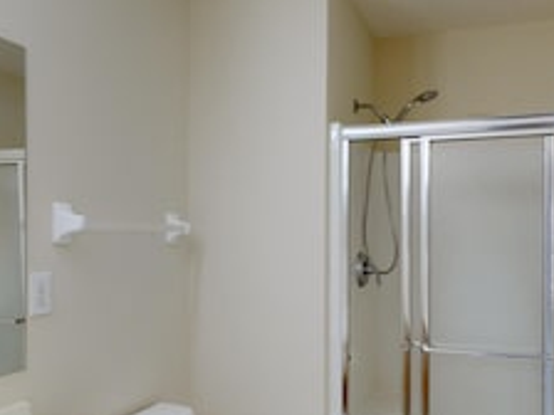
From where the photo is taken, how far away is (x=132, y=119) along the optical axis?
218 cm

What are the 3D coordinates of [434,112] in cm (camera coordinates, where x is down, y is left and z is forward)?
(-51, -87, 317)

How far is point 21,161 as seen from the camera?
1.67 m

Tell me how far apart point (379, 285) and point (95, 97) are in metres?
1.33

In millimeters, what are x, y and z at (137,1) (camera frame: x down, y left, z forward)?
(-761, 512, 2252)

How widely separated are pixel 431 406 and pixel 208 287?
105 cm

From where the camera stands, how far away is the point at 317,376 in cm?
229

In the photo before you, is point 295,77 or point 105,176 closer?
point 105,176

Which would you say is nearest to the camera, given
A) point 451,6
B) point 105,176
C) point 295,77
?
point 105,176

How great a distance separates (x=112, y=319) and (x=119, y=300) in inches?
3.0

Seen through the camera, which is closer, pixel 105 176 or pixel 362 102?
pixel 105 176

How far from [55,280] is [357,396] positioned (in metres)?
1.31

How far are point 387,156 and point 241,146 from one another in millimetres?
619

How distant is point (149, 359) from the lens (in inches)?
87.3

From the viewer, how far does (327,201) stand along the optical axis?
7.75 feet

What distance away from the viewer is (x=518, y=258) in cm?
218

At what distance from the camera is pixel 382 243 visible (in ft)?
8.01

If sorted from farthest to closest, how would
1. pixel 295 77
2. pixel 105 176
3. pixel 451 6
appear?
pixel 451 6
pixel 295 77
pixel 105 176

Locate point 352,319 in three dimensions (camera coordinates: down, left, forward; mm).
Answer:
(478, -323, 2384)

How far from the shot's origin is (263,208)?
2.43 metres

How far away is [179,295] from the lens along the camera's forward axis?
2442 mm

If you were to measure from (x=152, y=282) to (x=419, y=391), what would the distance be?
116cm
